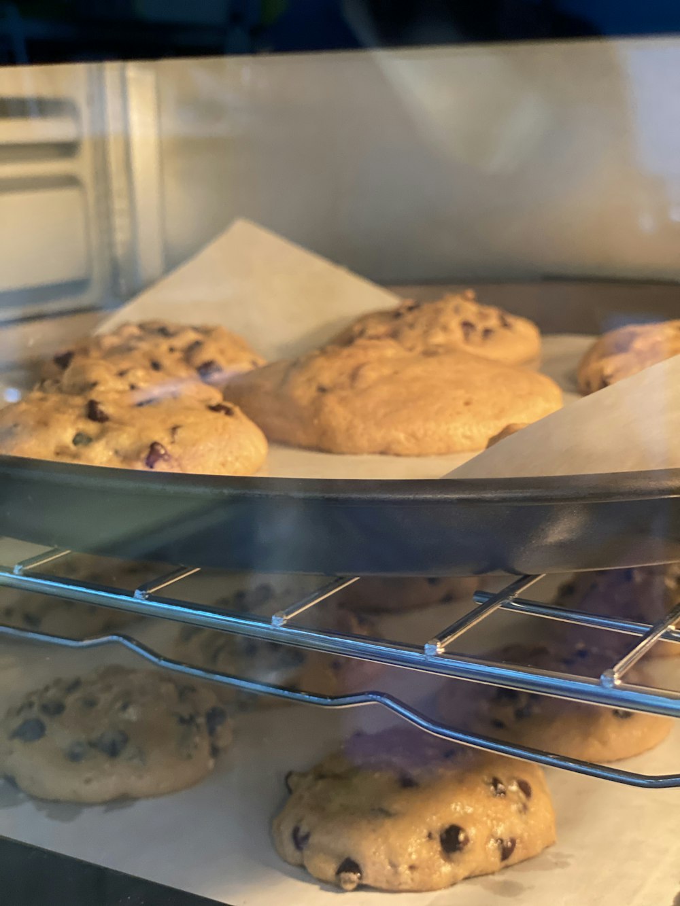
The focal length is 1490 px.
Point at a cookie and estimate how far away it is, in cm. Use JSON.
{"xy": [392, 399], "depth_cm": 37.9}
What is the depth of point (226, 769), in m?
0.323
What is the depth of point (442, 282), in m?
0.462
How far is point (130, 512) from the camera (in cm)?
27.8
